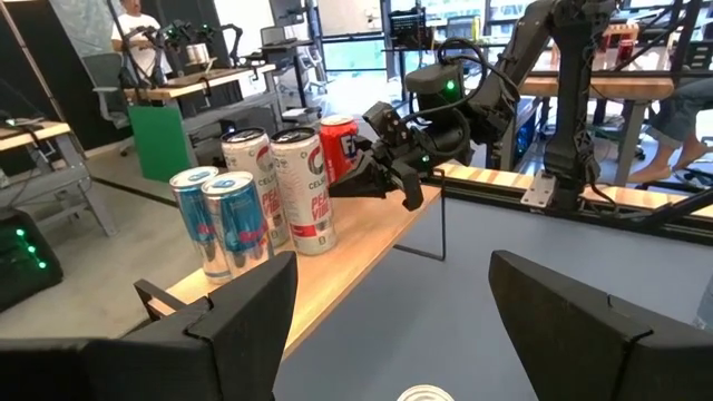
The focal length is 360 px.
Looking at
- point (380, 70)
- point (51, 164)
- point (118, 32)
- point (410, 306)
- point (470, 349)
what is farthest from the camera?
point (380, 70)

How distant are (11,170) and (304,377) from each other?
102.98 inches

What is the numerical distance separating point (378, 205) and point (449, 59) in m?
0.227

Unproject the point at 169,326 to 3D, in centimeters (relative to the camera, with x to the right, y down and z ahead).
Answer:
(-3.3, 2.1, 6.2)

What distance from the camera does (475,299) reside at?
0.563 meters

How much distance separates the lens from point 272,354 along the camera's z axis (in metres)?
0.085

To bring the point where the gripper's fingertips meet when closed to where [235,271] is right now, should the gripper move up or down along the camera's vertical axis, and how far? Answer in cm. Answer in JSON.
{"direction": "down", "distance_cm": 5.3}

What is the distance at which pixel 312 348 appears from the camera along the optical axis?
1.696 ft

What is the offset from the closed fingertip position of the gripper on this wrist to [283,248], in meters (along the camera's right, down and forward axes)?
(-0.110, 0.040, 0.360)

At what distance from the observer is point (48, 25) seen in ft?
7.516

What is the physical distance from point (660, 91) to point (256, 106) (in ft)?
6.859

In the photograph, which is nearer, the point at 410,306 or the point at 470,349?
the point at 470,349

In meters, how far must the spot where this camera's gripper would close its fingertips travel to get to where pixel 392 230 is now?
0.383

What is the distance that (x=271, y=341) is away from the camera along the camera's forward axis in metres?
0.085

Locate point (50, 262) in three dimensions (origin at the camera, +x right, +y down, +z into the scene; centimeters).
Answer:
(-150.6, 28.5, 173.4)

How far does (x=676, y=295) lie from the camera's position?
1.699 feet

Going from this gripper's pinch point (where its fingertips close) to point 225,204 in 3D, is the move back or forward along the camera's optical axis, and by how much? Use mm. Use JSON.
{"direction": "forward", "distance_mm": 234}

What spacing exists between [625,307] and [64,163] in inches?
91.80

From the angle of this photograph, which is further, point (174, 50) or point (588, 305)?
point (174, 50)

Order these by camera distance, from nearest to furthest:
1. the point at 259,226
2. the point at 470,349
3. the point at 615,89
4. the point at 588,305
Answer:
the point at 588,305
the point at 259,226
the point at 470,349
the point at 615,89

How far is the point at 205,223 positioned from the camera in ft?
1.207

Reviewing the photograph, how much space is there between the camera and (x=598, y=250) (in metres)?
0.626

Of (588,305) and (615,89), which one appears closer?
(588,305)

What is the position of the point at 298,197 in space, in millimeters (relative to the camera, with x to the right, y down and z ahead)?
(-72, -7, 419)

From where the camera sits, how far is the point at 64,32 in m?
2.351

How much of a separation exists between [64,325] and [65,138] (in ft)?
2.883

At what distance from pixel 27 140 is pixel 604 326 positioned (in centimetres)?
216.0
